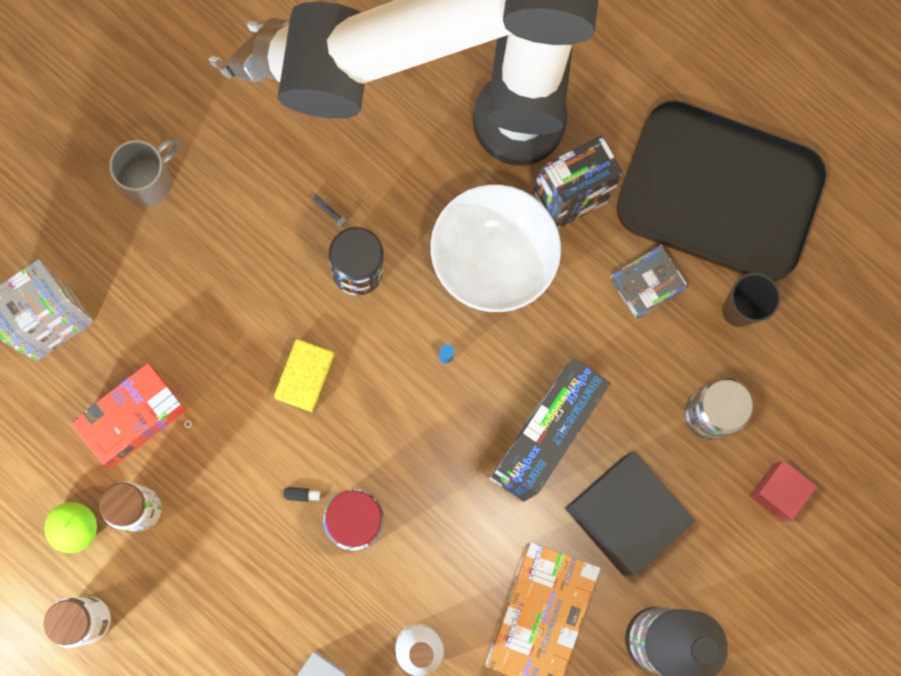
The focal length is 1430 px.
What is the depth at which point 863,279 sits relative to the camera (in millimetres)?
2047

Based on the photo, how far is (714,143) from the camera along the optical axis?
81.47 inches

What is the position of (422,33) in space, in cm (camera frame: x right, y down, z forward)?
(-3.2, -34.7, 162.6)

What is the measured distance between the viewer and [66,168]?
202.9cm

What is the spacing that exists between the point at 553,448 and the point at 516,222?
39.1 cm

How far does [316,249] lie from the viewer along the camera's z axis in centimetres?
202.4

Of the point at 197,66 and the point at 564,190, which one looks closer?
the point at 564,190

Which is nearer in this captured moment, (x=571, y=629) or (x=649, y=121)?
(x=571, y=629)

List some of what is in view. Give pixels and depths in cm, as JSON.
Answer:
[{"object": "box", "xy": [128, 416], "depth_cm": 190.6}]

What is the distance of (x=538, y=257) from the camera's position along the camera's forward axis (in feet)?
6.616

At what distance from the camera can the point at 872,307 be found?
2041 millimetres

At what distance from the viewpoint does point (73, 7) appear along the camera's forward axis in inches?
81.45

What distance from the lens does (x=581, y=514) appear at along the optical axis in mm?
1881

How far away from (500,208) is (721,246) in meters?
0.323

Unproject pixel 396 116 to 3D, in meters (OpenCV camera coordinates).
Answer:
(-0.079, -0.319, 2.060)

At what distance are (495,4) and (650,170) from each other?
554 millimetres

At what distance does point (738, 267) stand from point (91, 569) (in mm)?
990
